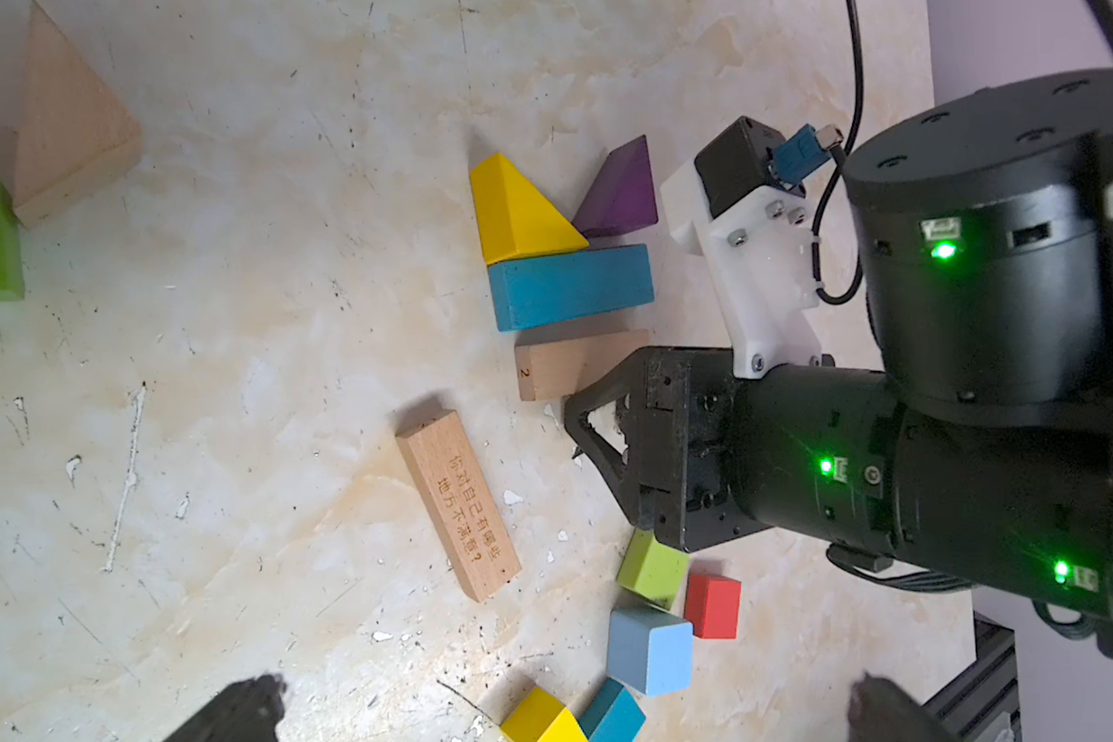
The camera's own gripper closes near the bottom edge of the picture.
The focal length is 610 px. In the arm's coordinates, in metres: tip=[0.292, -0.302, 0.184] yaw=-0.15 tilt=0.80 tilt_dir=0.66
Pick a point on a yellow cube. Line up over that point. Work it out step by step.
Yellow cube: at (542, 729)
Where the gripper would land: (297, 544)
Error right in the picture ~ 0.100 m
Error up in the picture ~ -0.083 m
Picture right, in the arm's axes = (cos(yaw), sin(yaw)) = (cos(-0.15), sin(-0.15)) = (0.989, -0.149)
Picture up, in the arm's axes = (-sin(yaw), cos(yaw)) = (0.149, 0.989)
Move = error right * picture right + error up * picture up = 0.100 * (0.989, -0.149) + (-0.083) * (0.149, 0.989) = (0.087, -0.097) m
Target = tip + move = (0.292, -0.302) + (0.087, -0.097) = (0.379, -0.399) m
Distance to move = sqrt(0.087**2 + (-0.097)**2) = 0.130 m
Lined up before the move (within 0.02 m)? 0.130 >= 0.02, so no
